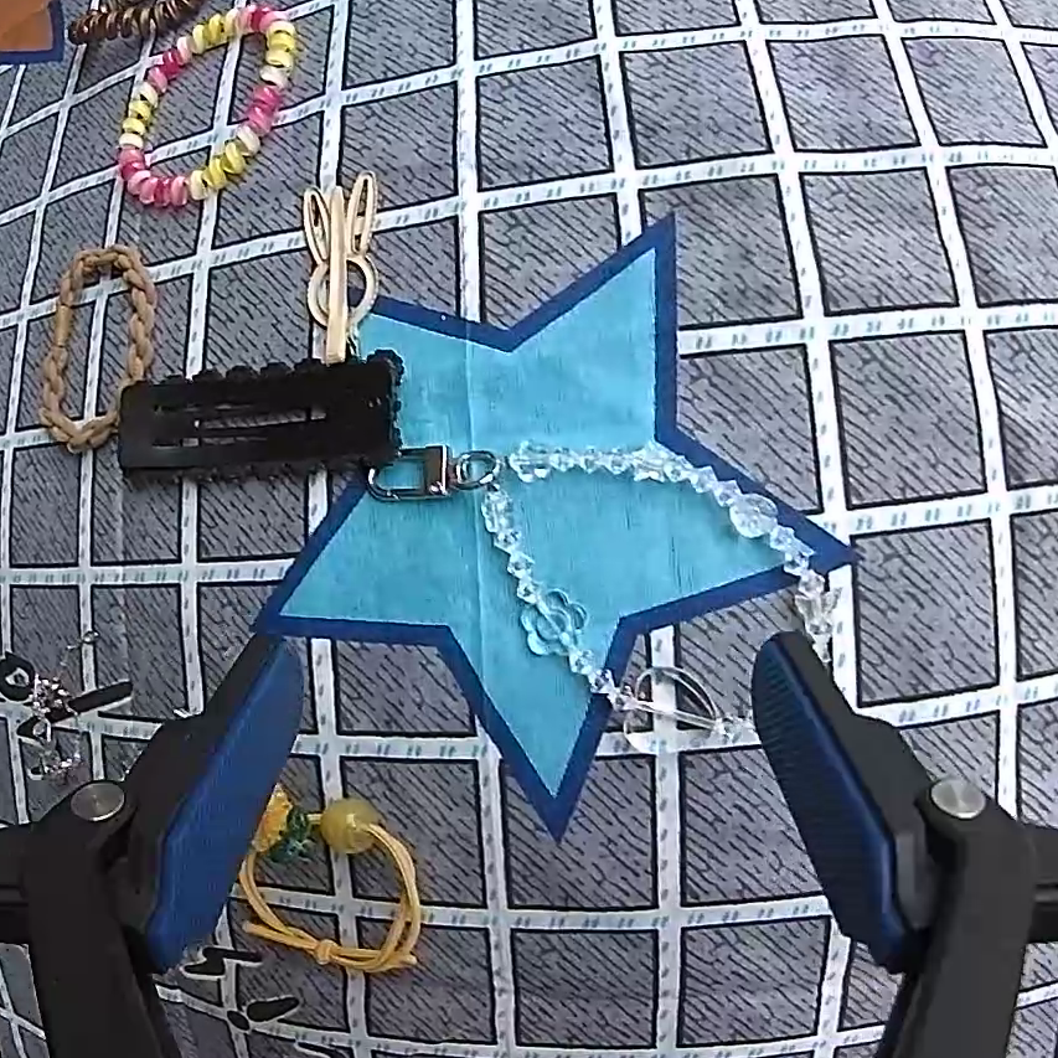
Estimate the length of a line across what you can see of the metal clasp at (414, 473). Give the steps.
Physical span ≈ 3.2 cm
Edges: (367, 479), (500, 464)
Span in pixels = sqrt((500 - 367)^2 + (479 - 464)^2) = 134 px
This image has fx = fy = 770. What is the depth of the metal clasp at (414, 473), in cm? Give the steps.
Depth = focal length * physical span / span in pixels = 770 * 3.2 / 134 = 18.4 cm
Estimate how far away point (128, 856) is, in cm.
6.4
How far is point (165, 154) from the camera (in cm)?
21.0
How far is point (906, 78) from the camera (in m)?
0.166
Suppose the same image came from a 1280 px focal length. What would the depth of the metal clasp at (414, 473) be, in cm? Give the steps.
Depth = focal length * physical span / span in pixels = 1280 * 3.2 / 134 = 30.6 cm
